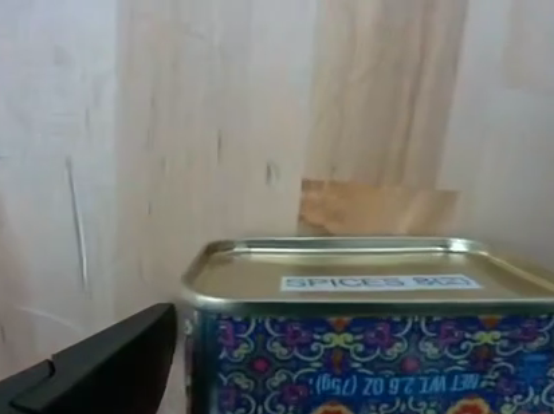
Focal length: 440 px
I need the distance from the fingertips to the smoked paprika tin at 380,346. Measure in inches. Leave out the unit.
1.6
